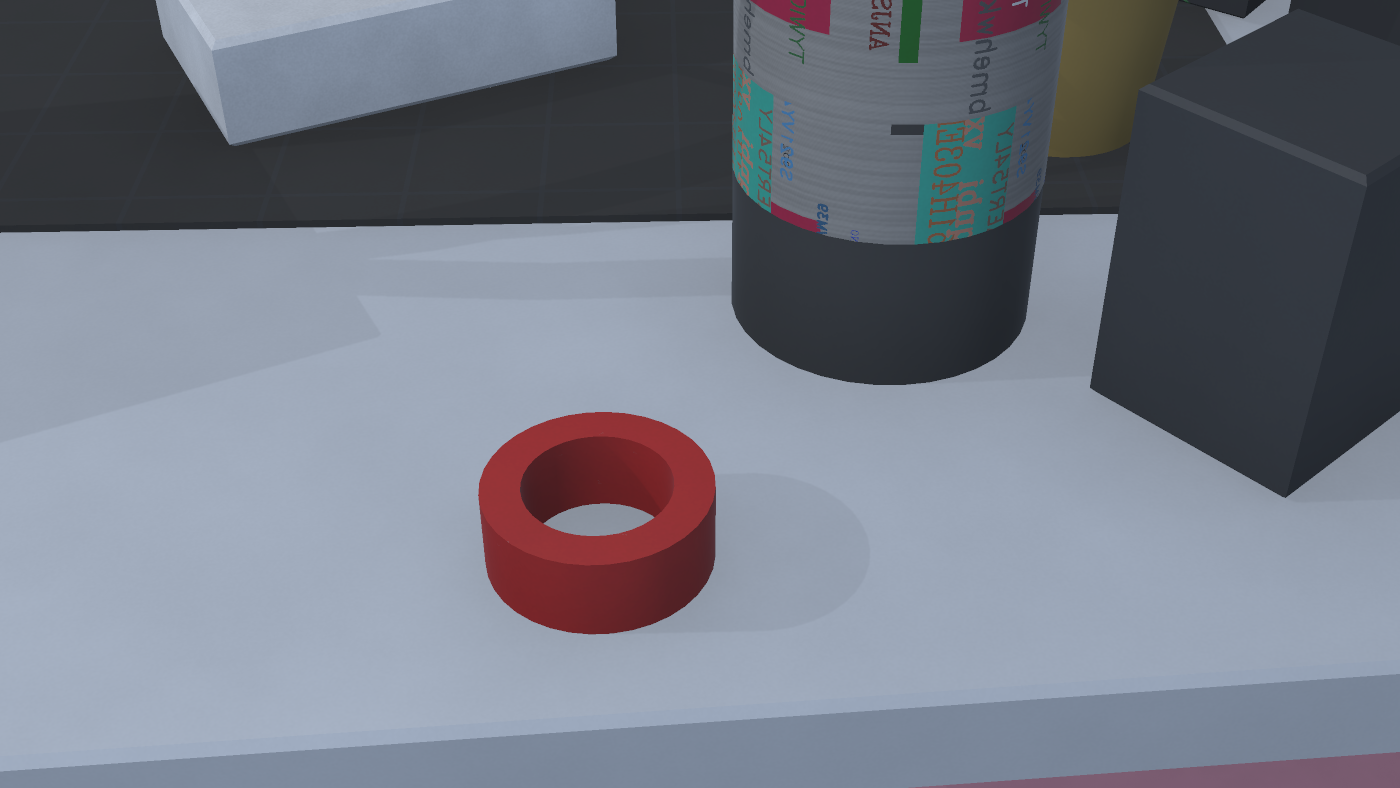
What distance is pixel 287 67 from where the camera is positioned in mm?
503

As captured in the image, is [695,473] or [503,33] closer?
[695,473]

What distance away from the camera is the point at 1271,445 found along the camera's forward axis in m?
0.381

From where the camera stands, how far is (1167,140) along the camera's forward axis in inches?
14.52

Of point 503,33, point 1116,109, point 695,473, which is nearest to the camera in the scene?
point 695,473

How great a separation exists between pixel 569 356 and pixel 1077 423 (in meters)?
0.124

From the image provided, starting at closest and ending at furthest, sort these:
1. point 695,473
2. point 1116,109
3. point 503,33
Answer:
point 695,473
point 1116,109
point 503,33

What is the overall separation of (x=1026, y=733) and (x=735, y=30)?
170 mm

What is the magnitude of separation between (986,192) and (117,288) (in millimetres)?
226

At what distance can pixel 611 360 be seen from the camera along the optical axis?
0.429 m

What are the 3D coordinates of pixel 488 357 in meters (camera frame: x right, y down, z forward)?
(-0.052, -0.009, 0.430)

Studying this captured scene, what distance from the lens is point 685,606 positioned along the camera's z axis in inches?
14.18

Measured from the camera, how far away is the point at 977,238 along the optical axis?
40.1 centimetres

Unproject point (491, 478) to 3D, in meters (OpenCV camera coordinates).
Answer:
(-0.043, 0.018, 0.364)

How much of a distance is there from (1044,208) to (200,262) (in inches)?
9.03

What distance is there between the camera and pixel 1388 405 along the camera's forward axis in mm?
402

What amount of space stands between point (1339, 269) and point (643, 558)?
15.1 centimetres

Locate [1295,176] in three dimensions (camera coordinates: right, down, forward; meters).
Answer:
(0.119, -0.043, 0.348)

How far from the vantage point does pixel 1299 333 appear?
1.192 ft

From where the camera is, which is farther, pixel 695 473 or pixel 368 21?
pixel 368 21

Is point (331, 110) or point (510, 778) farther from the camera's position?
point (331, 110)

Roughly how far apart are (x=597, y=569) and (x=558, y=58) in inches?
9.63

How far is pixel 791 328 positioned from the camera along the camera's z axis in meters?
0.421
